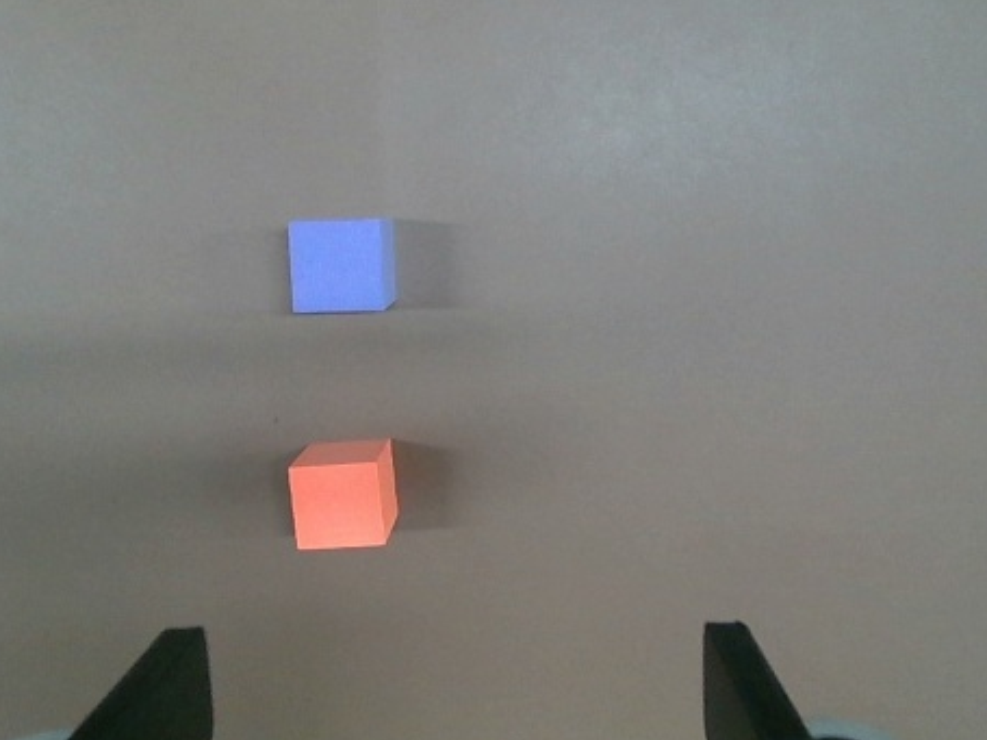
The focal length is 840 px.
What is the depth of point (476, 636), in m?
0.654
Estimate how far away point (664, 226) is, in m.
0.595
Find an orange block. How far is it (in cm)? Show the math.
Pixel: (341, 480)
Edges: (340, 444), (346, 548)
Size in pixels = √((346 − 340)² + (548 − 444)²) = 104 px
Actual size ≈ 7.3 cm
Distance from the camera = focal length × actual size ÷ size in pixels = 840 × 7.3 ÷ 104 = 59.0 cm
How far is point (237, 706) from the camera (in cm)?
67.0
